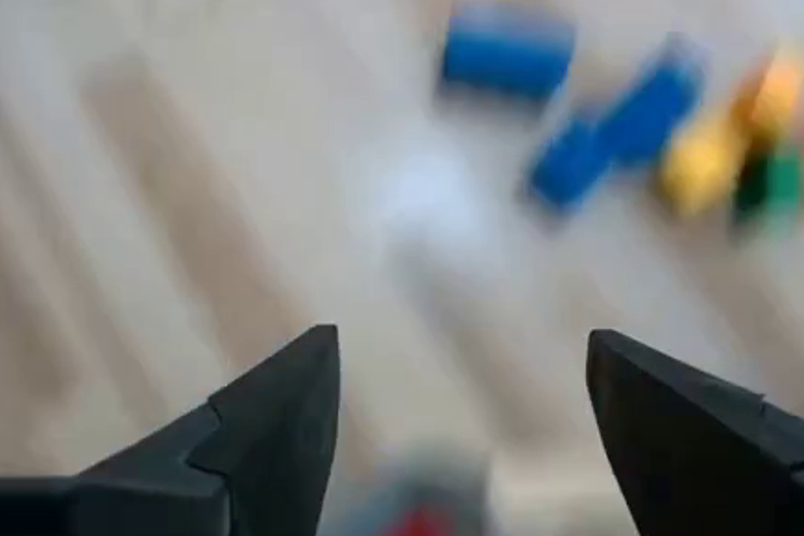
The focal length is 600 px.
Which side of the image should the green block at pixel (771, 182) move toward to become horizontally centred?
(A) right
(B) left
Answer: (B) left
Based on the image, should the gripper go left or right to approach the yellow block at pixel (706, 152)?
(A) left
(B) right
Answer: (B) right
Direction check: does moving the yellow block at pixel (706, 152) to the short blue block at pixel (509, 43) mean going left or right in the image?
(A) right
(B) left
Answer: (B) left
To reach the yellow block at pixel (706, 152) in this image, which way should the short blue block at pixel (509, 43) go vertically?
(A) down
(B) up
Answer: (A) down
